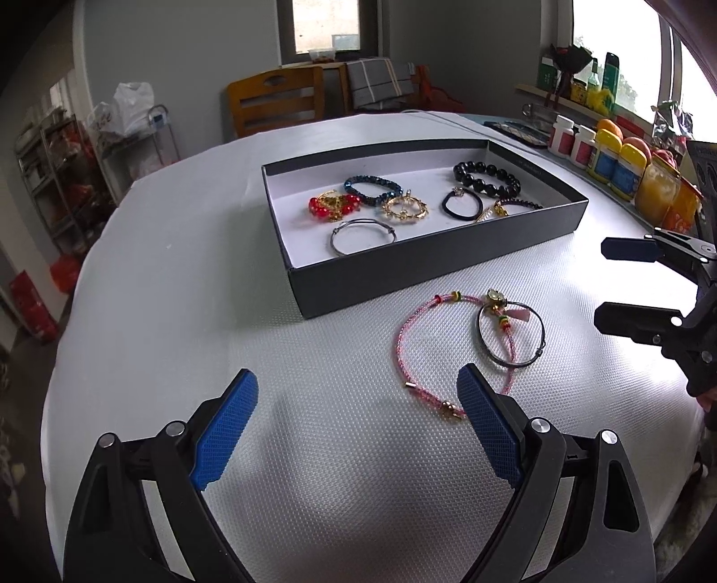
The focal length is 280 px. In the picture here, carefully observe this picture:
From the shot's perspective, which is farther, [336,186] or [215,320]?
[336,186]

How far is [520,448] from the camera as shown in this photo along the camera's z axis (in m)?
0.060

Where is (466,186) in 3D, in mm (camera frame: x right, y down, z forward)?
(120, -122, 274)

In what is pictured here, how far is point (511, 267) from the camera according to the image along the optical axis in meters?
0.191

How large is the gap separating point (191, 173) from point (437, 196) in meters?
0.391

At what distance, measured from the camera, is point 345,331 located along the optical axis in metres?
0.158

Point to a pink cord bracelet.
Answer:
(406, 345)

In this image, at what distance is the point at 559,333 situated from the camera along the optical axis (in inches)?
5.84

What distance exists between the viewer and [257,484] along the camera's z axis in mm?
101

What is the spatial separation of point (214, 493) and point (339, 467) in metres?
0.065

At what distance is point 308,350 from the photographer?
15.1 cm

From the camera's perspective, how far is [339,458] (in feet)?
0.364

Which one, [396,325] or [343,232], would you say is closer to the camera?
[396,325]

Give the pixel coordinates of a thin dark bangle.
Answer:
(511, 334)

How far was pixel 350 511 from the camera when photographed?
9.3cm

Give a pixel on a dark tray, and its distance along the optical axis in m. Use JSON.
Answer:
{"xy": [403, 278], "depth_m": 0.168}

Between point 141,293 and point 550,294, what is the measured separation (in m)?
0.334

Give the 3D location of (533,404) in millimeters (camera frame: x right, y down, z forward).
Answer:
(95, 59, 120)

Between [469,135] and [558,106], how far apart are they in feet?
2.214

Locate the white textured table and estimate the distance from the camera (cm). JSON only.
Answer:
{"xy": [179, 278], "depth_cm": 19.5}

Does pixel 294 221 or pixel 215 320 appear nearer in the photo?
pixel 215 320
